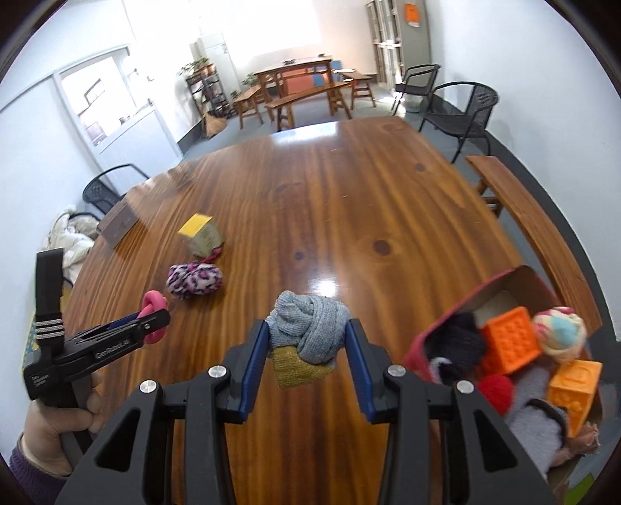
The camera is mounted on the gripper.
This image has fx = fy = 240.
1. Is the table at (349, 194) further away from the camera than the red container at (417, 360)?
Yes.
2. What's the depth of the surface at (365, 230) in this frame?
334 millimeters.
3. is the camera less than 2000 millimeters away from the surface at (332, 114)
No.
4. Between the grey sock ball at (308, 332) and the table at (349, 194), what's the distance?
324 millimeters.
5. Can you tell how far the grey sock ball at (308, 332) is from the camera?
112 millimeters.
6. Distance, the surface at (365, 230) to the red container at (417, 360)?
210 millimeters.
7. How much distance separates the camera from the surface at (466, 387)?
61 millimeters.
